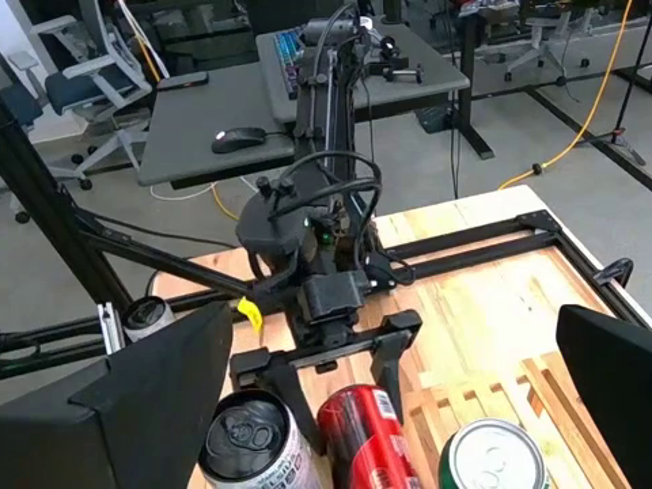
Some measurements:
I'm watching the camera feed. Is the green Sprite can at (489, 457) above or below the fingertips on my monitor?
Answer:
below
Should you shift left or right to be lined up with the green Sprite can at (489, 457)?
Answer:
right
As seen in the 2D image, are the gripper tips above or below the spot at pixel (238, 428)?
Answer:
above
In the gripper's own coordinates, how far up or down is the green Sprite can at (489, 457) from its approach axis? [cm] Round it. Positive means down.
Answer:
15
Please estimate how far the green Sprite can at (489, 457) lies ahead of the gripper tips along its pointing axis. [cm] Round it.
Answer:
10
